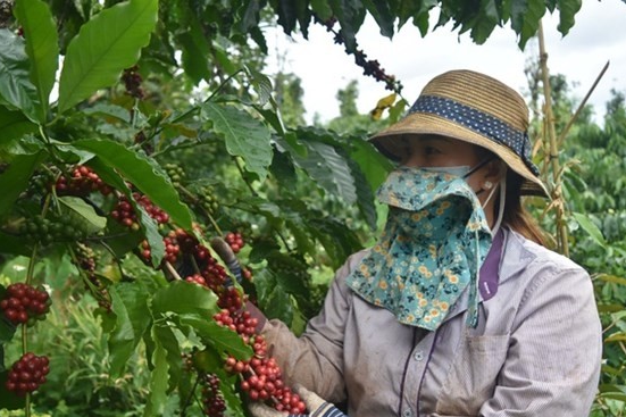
Is the stem near (553,146) nearer the camera than the floral cloth face mask near (425,247), or is it the reverse? Answer in a sentence.
Of the two, the stem near (553,146) and the floral cloth face mask near (425,247), the one nearest the camera is the floral cloth face mask.
The straw hat is how far from the camera? Answer in a sentence.
Measured from the camera, the straw hat is 6.6 ft away.
The floral cloth face mask near (425,247): how long? Answer in a sentence.
Based on the photo, the length of the floral cloth face mask near (425,247) is estimated at 0.9 ft.
length the hat brim please
Answer in a sentence.
The physical length of the hat brim comes to roughly 0.9 ft.
